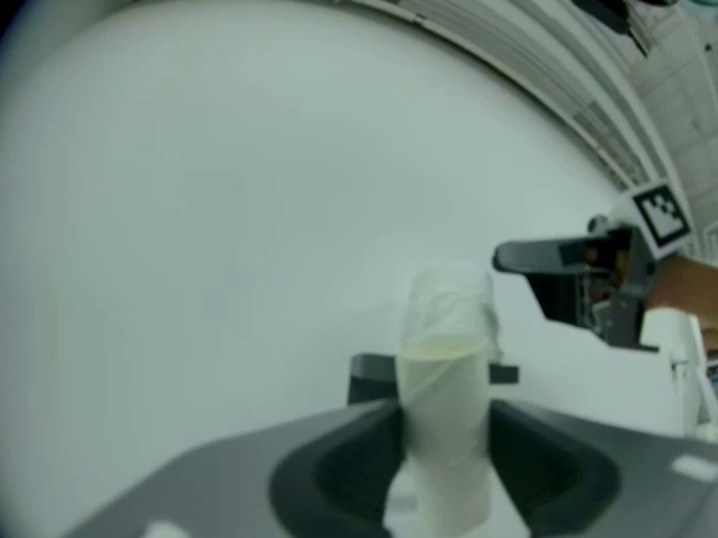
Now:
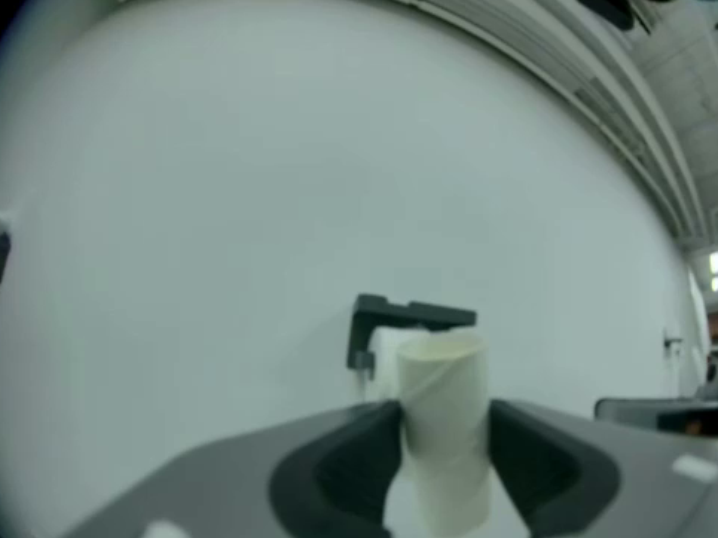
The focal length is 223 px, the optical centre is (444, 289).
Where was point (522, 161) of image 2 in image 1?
[533, 182]
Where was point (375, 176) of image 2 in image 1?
[378, 188]
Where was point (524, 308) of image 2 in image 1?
[549, 346]
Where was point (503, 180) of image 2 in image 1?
[517, 201]
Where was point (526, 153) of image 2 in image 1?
[536, 174]
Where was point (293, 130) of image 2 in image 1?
[282, 130]
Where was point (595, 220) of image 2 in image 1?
hidden
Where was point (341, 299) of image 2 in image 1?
[333, 348]
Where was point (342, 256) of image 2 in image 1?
[335, 289]
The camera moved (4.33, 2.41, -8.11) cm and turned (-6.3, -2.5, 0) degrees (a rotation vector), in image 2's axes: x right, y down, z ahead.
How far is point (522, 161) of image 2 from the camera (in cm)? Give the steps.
Same point in image 1: (533, 182)
Lens distortion: too large to triangulate
Estimated depth ≈ 64.5 cm
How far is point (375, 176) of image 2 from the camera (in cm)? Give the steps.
Same point in image 1: (378, 188)
Lens distortion: too large to triangulate
Estimated depth ≈ 39.0 cm
